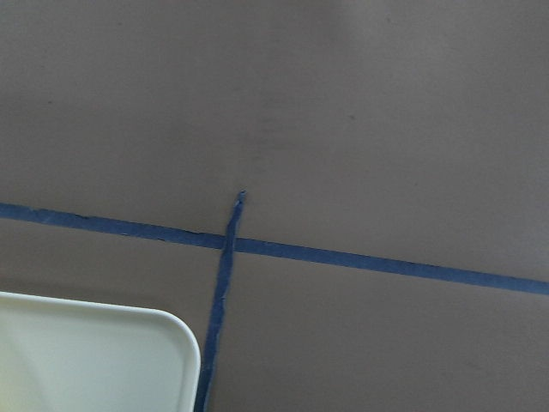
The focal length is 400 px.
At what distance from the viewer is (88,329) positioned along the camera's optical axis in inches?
10.33

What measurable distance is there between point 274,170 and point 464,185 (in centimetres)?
15.1

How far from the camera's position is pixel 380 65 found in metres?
0.323

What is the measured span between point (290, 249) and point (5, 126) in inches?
8.64

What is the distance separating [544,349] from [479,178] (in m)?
0.138

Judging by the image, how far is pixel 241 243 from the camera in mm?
286

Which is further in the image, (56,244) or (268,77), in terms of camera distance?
(268,77)

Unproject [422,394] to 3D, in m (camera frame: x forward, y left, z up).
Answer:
(0.284, -0.105, -0.133)

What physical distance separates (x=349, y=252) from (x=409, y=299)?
5.6 centimetres

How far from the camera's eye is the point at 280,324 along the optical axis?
28.0cm

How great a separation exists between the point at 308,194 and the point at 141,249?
0.125 meters

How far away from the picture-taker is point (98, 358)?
10.23 inches

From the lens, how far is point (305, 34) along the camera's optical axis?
31.9 centimetres

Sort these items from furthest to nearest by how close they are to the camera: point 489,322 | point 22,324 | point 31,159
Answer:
point 489,322, point 31,159, point 22,324

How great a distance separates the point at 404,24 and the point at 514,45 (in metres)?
0.099

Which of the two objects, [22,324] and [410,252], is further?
[410,252]

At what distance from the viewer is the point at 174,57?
30.3cm

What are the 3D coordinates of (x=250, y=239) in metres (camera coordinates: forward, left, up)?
(0.287, 0.017, -0.023)

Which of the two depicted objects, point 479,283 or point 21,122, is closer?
point 21,122

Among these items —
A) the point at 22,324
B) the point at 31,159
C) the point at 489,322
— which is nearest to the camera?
the point at 22,324

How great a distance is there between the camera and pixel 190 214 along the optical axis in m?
0.285

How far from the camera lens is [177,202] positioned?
28.5 centimetres

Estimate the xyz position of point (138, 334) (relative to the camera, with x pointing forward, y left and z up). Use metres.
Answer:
(0.265, 0.091, -0.084)
